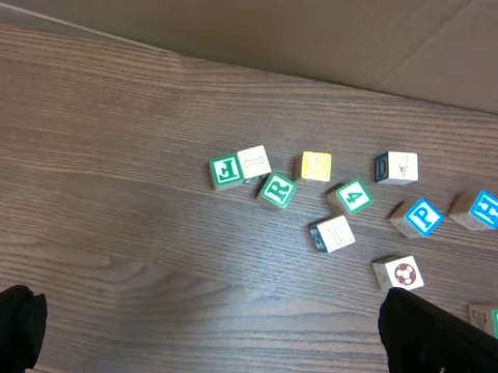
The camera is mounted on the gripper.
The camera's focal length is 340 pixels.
Measured against the claw, the red-flower cube at [404, 274] lies right.
Measured against the claw, the yellow cube at [315, 167] lies right.
Ignoring sideways offset, the red-flower cube at [404, 274] is ahead of the fingertips along the gripper's pointing direction by 19.1 cm.
